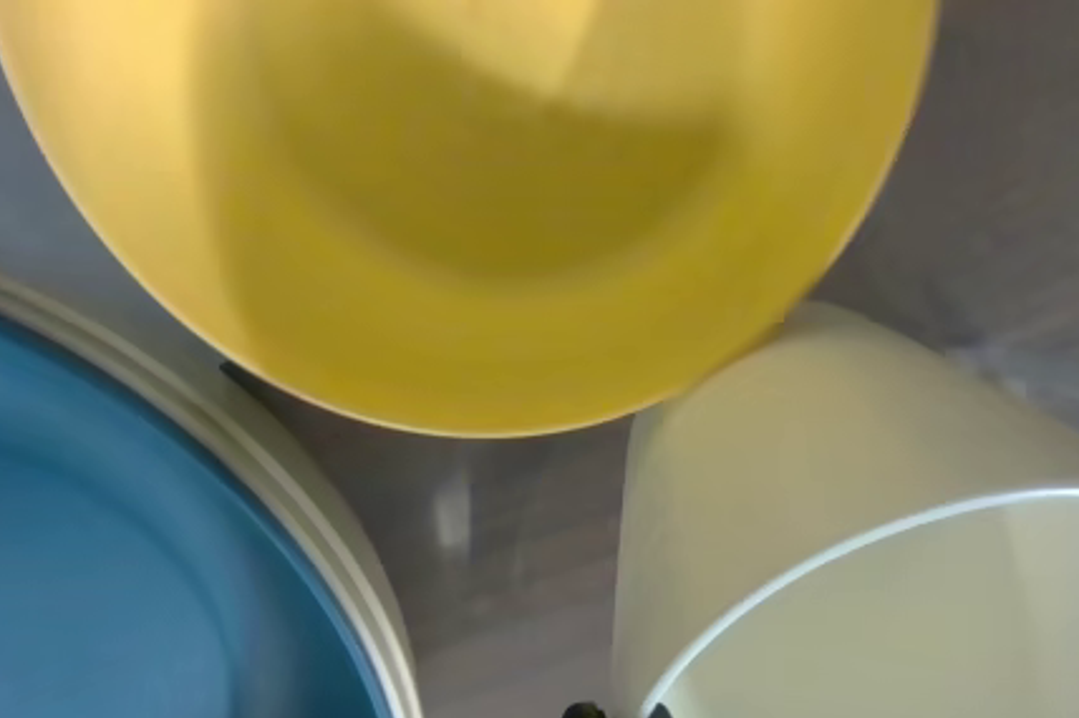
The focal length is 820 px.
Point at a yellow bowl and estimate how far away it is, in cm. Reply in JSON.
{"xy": [480, 205], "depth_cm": 15.2}
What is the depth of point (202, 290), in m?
0.120
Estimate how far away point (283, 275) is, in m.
0.133
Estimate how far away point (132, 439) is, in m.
0.151
